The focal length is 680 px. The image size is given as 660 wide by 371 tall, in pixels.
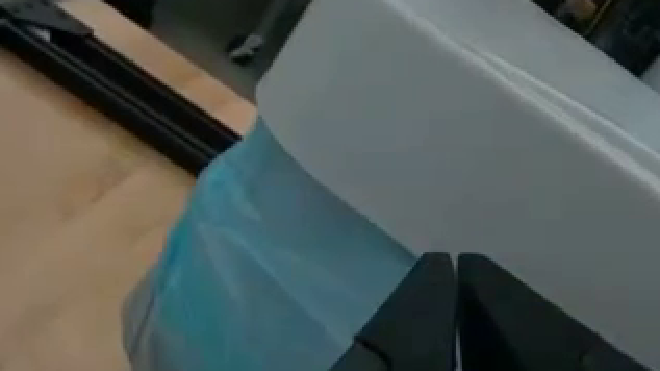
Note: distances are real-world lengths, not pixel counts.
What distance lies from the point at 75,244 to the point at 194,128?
0.629 ft

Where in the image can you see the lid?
(563, 182)

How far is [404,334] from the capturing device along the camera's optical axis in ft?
0.246

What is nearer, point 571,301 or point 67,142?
point 571,301

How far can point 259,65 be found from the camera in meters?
2.759

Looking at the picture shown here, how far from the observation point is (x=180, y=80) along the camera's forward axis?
0.718 metres

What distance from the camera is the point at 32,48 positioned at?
0.604 meters

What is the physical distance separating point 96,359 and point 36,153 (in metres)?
0.186

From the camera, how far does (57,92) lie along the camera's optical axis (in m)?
0.596

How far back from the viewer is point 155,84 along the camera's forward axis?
0.651 metres

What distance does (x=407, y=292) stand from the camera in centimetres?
8.8

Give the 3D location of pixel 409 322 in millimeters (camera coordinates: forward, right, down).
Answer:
(78, 9, 16)

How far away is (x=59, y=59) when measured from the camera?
0.607 m

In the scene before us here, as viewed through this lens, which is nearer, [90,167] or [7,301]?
[7,301]

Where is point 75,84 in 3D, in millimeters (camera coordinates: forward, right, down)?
(606, -218, -88)

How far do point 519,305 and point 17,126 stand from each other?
20.82 inches

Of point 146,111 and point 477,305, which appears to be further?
point 146,111

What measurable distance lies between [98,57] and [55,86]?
0.181 ft
